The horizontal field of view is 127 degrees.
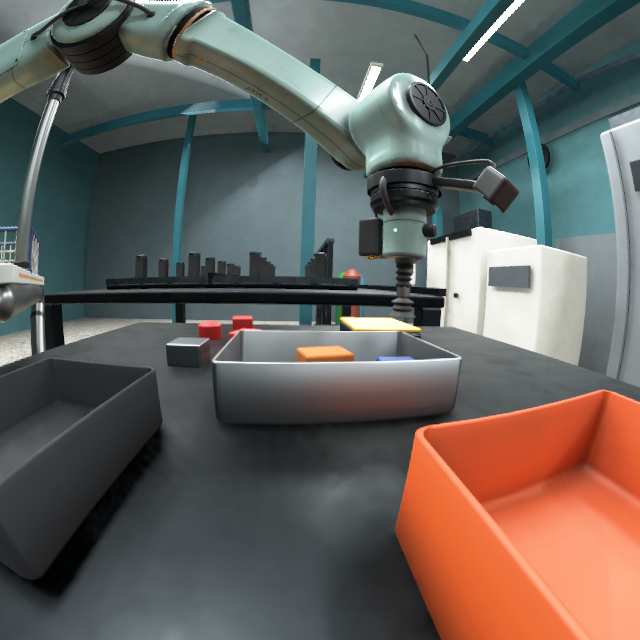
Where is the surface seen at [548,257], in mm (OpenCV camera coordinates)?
(1813, -496, 1763)

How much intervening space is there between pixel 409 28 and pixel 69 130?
786.2 cm

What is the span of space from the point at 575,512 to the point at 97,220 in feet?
30.867

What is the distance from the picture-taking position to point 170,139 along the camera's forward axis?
242.69 inches

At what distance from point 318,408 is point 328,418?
1.2cm

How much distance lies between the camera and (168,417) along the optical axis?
0.200m

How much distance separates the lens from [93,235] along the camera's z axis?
627.3 cm

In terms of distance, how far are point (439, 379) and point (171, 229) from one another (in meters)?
7.797

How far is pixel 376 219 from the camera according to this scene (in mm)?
247

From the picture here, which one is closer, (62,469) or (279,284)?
(62,469)

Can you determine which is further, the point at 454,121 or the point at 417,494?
the point at 454,121

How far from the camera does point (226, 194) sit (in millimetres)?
6559

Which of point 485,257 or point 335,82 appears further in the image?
point 335,82

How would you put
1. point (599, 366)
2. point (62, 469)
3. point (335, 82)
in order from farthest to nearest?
point (335, 82), point (599, 366), point (62, 469)

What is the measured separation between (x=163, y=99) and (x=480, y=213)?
21.870 ft

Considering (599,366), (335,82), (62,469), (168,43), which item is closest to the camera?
(62,469)

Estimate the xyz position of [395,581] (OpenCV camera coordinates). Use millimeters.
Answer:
(28, 97, 74)

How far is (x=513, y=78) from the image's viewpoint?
255.3 cm

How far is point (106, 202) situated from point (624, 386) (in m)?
9.448

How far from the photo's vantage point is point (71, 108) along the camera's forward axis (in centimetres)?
344.0

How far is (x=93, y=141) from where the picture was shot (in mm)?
5150

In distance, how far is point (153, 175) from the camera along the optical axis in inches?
246.64

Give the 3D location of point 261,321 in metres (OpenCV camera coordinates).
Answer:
(-1.423, 0.036, 6.952)
